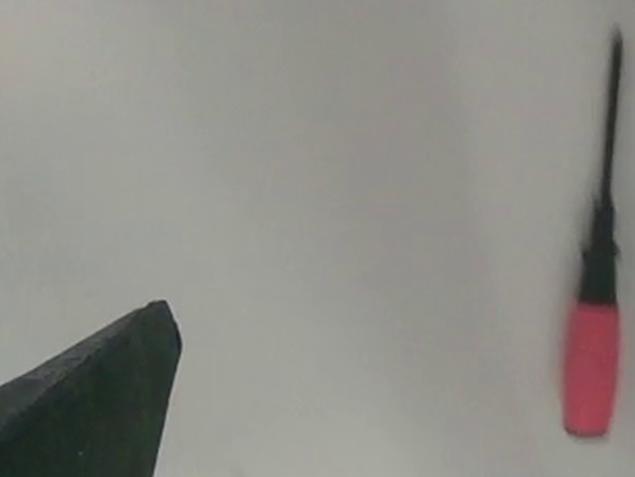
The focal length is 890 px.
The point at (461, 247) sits 14.4 in from the camera.
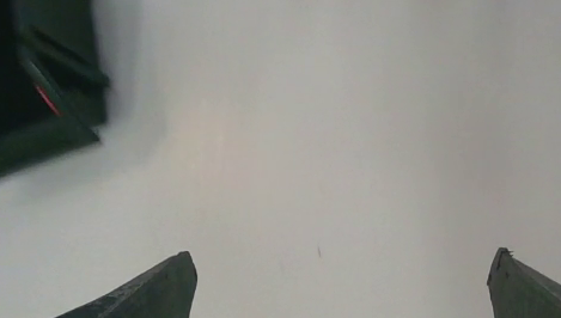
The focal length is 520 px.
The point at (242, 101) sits 14.5 in from the camera.
